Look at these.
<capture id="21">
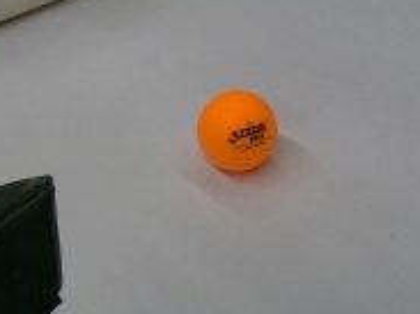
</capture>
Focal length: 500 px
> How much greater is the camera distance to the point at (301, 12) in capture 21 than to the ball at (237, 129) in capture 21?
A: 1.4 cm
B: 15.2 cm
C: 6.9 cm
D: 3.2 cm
B
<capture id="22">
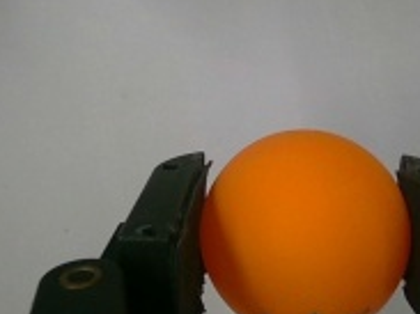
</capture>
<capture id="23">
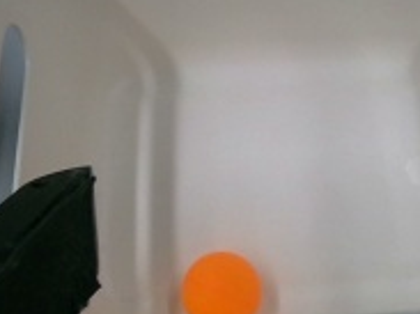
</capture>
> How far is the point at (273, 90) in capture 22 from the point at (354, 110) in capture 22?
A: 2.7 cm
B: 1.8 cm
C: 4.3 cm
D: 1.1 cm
C
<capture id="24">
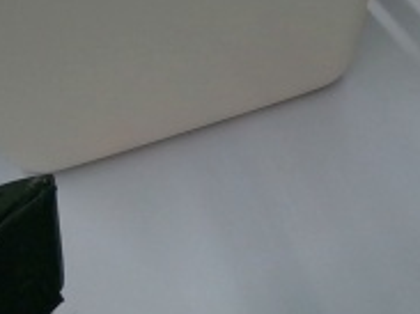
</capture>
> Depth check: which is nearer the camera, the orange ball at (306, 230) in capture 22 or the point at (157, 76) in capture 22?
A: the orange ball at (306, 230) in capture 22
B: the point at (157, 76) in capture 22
A
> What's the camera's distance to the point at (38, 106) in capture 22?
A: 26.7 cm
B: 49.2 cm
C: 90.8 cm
A
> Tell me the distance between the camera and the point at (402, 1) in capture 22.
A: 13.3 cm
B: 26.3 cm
B
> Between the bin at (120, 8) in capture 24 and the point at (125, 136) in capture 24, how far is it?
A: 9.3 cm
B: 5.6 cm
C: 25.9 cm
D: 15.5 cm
A
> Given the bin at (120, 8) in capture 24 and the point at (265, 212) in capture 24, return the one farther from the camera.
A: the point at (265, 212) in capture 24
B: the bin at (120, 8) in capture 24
A
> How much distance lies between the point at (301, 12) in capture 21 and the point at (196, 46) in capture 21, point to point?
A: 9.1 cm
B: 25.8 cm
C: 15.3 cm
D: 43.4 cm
A
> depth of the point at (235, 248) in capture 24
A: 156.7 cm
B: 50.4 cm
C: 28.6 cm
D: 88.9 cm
C
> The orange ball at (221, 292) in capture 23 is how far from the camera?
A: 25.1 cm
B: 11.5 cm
A
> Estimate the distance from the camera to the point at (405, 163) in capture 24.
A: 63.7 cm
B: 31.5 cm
B
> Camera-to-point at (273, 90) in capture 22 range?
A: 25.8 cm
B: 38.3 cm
A
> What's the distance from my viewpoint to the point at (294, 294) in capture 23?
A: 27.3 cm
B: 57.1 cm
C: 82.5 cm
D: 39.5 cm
A
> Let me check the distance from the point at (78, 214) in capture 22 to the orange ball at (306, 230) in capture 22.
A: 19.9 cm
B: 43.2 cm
A
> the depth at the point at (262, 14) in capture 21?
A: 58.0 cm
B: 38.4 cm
B
